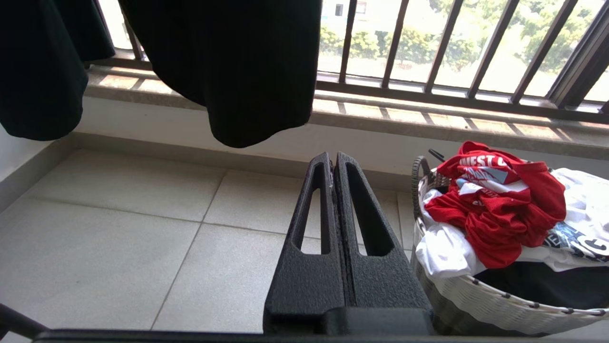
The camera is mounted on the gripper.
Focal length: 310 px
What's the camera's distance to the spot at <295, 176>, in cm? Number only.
108.8

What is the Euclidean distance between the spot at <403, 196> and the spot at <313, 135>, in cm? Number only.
38.3

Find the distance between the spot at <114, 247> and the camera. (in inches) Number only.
33.4

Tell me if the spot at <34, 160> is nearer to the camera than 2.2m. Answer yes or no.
Yes

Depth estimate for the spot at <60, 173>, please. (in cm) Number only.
102.9

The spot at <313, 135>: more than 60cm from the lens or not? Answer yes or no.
Yes

